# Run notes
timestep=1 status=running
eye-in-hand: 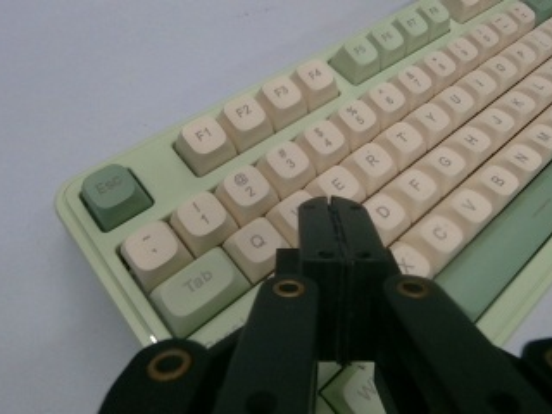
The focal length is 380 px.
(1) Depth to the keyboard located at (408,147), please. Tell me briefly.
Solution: The camera is 151 mm from the keyboard located at (408,147).
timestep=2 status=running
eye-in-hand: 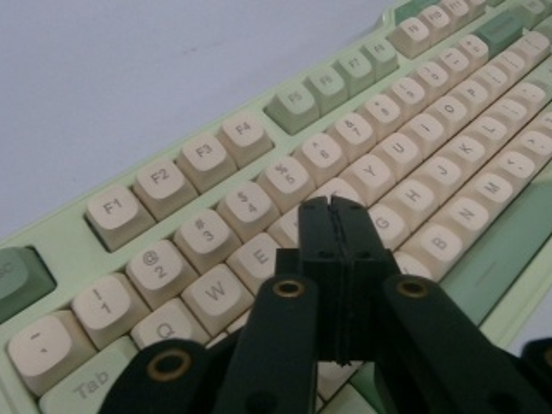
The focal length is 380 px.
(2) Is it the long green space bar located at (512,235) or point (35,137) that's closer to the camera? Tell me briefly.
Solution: The nearer one is the long green space bar located at (512,235).
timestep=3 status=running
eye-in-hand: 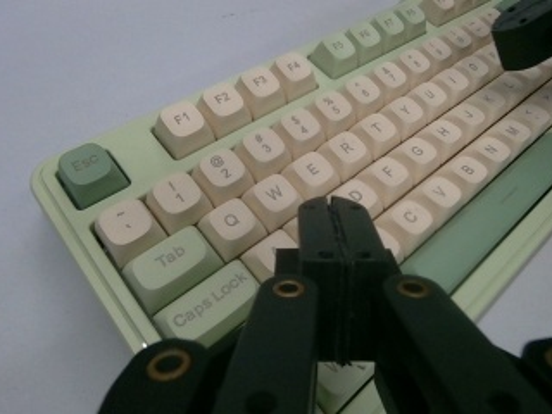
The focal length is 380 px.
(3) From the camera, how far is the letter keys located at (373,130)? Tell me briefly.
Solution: Close to 157 mm.
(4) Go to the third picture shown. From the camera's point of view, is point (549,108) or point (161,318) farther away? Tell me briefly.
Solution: Point (549,108).
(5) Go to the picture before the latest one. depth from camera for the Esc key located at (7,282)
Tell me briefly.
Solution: 116 mm or so.
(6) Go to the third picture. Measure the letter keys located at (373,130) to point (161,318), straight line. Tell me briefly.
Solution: Straight line: 110 mm.
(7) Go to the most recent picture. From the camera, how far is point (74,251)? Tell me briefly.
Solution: Roughly 124 mm.
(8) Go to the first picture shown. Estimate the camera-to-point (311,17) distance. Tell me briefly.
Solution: Depth: 251 mm.
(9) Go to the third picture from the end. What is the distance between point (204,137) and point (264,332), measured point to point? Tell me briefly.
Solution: I'd say 97 mm.
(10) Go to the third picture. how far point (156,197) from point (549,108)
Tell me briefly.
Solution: My estimate is 187 mm.
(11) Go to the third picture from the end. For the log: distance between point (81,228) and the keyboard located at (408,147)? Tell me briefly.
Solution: I'd say 126 mm.
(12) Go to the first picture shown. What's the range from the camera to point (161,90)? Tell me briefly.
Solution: 211 mm, roughly.
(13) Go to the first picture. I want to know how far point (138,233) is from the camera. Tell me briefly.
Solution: About 123 mm.
